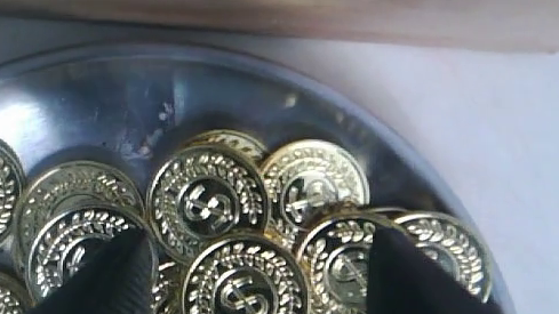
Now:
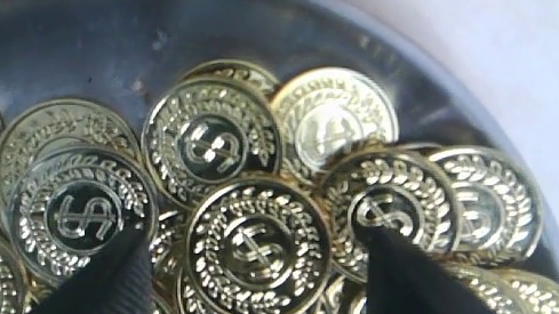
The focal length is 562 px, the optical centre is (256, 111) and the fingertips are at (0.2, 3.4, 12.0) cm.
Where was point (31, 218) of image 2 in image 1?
[46, 266]
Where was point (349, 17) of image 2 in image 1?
[328, 98]
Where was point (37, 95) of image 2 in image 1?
[58, 157]
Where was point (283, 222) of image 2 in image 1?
[268, 275]
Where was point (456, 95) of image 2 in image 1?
[419, 167]
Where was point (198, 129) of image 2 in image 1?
[196, 190]
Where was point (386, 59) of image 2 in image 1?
[359, 134]
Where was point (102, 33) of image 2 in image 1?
[116, 105]
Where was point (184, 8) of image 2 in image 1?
[188, 86]
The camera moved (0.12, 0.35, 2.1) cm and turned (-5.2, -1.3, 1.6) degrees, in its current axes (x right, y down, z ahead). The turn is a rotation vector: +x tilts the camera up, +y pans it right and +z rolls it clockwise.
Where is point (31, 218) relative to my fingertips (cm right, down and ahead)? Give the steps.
Same point in image 1: (46, 266)
Lens distortion: small
Without the rotation = (46, 266) rotated by (5.2, 1.3, -1.6) degrees = (68, 217)
Shift in x = 68 - 31 = 37 px
Pixels from centre = 68 - 256 = -188 px
Depth = (focal length * move right - pixels from centre * move ahead) / shift = (562 * 0.12 - (-188) * 2.1) / 37 = (67.44 - (-394.8)) / 37 = 462.24 / 37 = 12.5 cm
Right of the camera = (x - centre x) * depth / focal length = (31 - 256) * 12.5 / 562 = -5.0 cm
Down from the camera = (y - centre y) * depth / focal length = (218 - 111) * 12.5 / 562 = 2.4 cm
Offset = (right, down, depth) - fingertips = (-5.0, 2.4, 12.5) - (0.2, 3.4, 12.0) = (-5.2, -1.0, 0.5) cm
Would closing now pinch that exact spot? no
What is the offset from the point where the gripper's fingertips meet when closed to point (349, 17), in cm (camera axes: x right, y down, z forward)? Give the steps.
Same point in image 1: (328, 98)
Lens distortion: small
Without the rotation = (328, 98) rotated by (5.2, 1.3, -1.6) degrees = (340, 44)
Shift in y = 44 - 17 = 27 px
Pixels from centre = 44 - 111 = -67 px
Depth = (focal length * move down - pixels from centre * move ahead) / shift = (562 * 0.35 - (-67) * 2.1) / 27 = (196.7 - (-140.7)) / 27 = 337.4 / 27 = 12.5 cm
Right of the camera = (x - centre x) * depth / focal length = (349 - 256) * 12.5 / 562 = 2.1 cm
Down from the camera = (y - centre y) * depth / focal length = (17 - 111) * 12.5 / 562 = -2.1 cm
Offset = (right, down, depth) - fingertips = (2.1, -2.1, 12.5) - (0.2, 3.4, 12.0) = (1.9, -5.5, 0.5) cm
Would closing now pinch that exact spot? no
